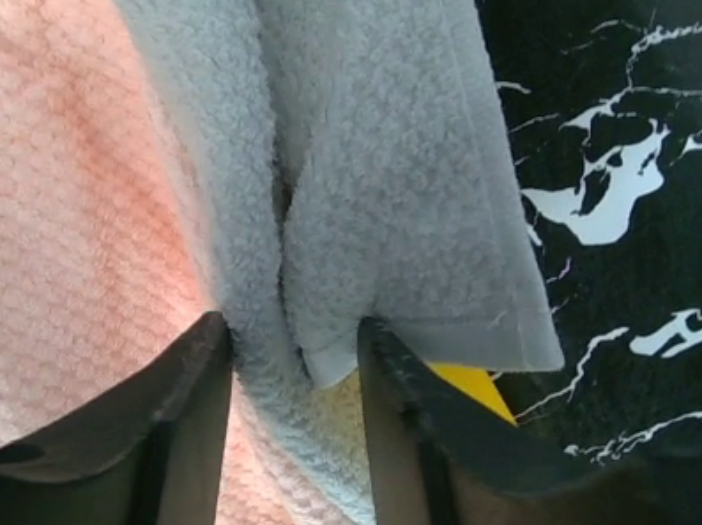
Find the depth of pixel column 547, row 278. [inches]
8.5

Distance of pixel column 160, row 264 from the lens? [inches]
6.9

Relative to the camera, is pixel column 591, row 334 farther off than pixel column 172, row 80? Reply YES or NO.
YES.

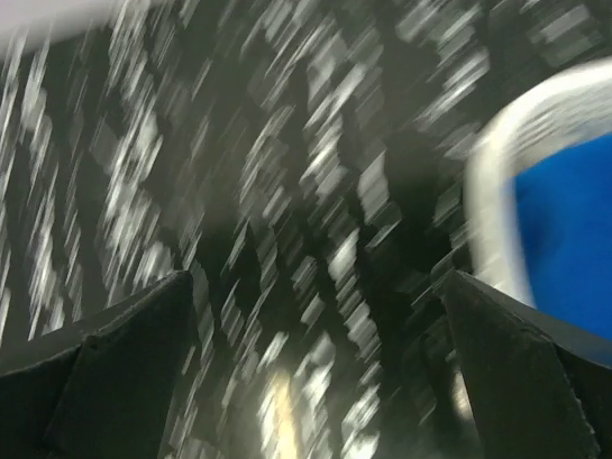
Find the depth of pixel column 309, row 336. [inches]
14.4

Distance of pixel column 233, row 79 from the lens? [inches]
17.2

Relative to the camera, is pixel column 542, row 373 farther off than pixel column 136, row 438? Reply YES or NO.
NO.

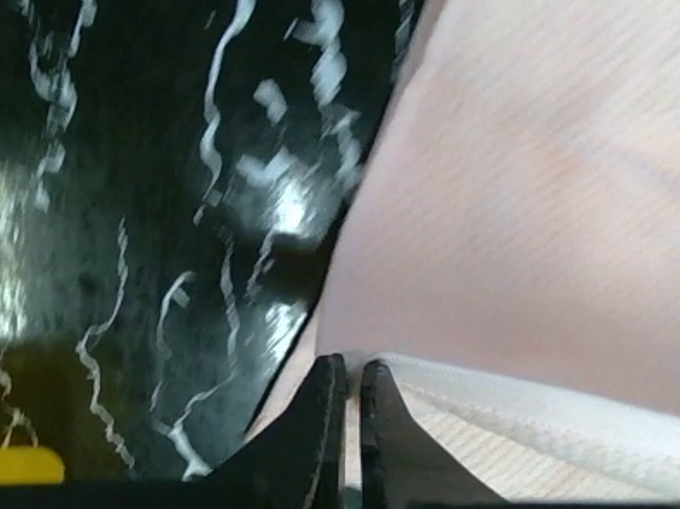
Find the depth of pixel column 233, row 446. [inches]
9.0

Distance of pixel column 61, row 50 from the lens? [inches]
7.6

